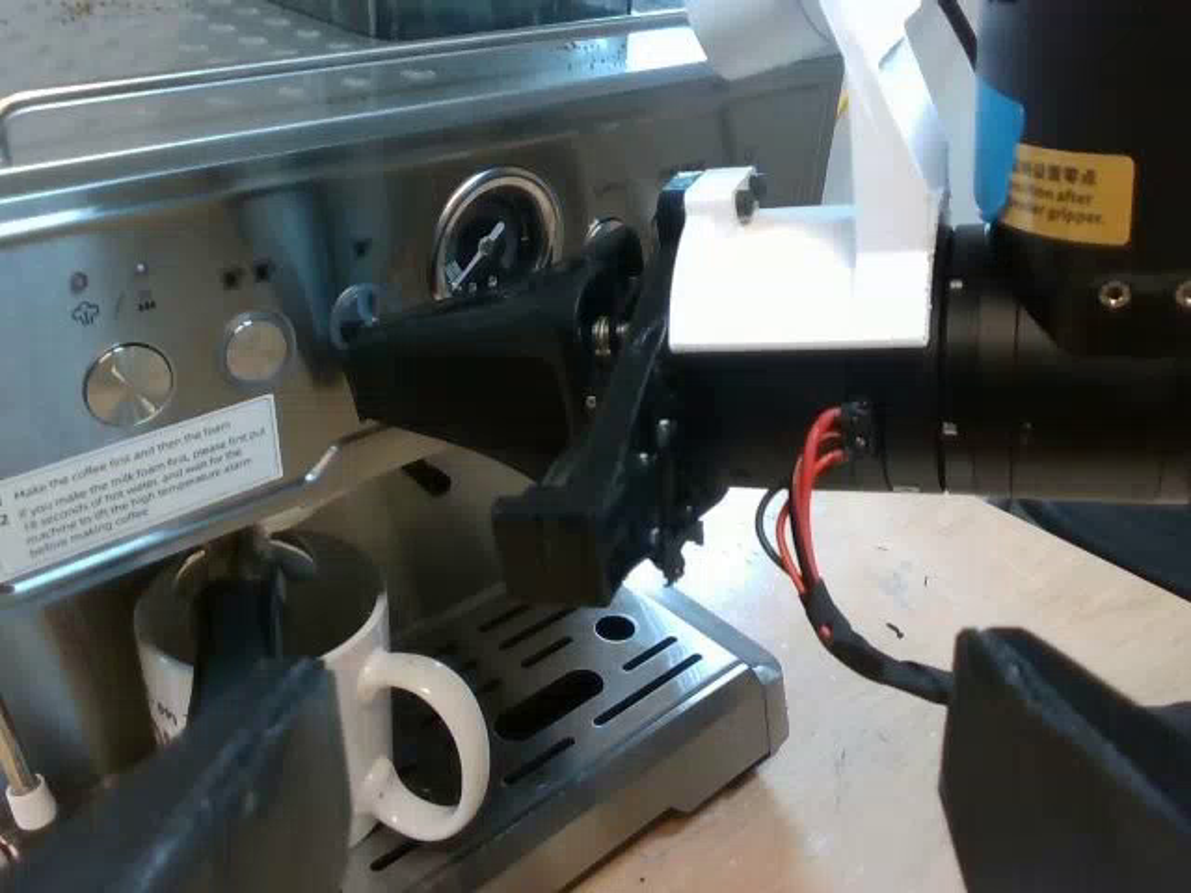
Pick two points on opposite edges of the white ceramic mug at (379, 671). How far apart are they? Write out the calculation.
Real size ≈ 11.2 cm
Edges: (334, 539), (437, 840)
Apparent size = √((437 - 334)² + (840 - 539)²) = 318 px
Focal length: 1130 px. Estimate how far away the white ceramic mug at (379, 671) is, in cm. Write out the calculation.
Depth = focal length · real size / apparent size = 1130 · 11.2 / 318 = 39.8 cm
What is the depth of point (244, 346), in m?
0.26
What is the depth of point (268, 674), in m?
0.11
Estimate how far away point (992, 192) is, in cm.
19.7
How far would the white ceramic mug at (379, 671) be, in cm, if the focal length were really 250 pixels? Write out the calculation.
Depth = focal length · real size / apparent size = 250 · 11.2 / 318 = 8.8 cm
